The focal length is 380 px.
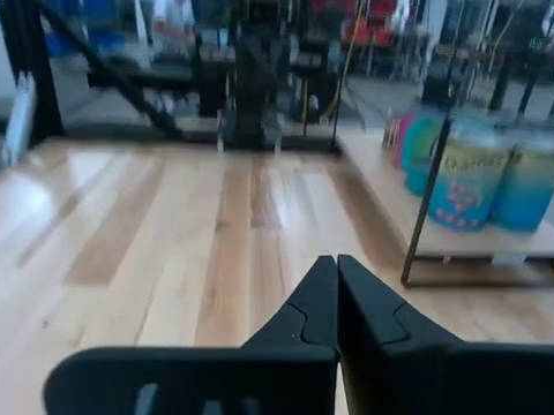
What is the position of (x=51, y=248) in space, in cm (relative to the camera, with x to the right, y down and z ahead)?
(-24.2, 4.4, 41.0)

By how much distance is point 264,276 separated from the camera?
1.269 ft

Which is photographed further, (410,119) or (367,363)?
(410,119)

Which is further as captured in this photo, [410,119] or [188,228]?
[410,119]

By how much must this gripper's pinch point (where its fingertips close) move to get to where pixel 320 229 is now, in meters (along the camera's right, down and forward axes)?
(0.040, 0.010, 0.368)

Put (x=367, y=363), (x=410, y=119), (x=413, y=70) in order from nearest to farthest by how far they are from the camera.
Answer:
(x=367, y=363) → (x=410, y=119) → (x=413, y=70)

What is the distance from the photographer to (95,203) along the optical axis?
1.653 feet

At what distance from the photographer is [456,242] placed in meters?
0.380

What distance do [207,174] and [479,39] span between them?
4.599m

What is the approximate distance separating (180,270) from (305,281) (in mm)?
324

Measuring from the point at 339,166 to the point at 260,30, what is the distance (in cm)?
27.2

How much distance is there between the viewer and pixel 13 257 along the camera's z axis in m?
0.393

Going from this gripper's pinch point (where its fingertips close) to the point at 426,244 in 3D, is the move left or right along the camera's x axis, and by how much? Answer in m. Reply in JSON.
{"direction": "right", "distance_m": 0.138}

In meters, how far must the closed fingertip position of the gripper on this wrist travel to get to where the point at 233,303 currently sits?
0.256

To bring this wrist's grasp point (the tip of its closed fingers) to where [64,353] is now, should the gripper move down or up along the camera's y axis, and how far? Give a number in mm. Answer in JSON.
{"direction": "down", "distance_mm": 93}

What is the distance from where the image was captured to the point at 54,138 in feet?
2.352

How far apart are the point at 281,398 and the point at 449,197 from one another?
40.2 centimetres

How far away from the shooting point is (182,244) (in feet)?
1.411

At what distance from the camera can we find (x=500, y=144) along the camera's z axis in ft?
1.190

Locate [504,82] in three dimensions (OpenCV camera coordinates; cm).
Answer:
(265.2, -145.6, 414.0)

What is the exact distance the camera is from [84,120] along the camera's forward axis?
771 millimetres

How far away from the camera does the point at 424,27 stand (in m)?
4.189

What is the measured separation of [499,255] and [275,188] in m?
0.323

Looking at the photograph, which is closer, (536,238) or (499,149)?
(499,149)

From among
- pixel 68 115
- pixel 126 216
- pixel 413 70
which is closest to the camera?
pixel 126 216

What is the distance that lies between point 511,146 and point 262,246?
0.945 ft

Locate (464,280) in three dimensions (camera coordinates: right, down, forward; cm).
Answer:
(20.6, 8.1, 39.4)
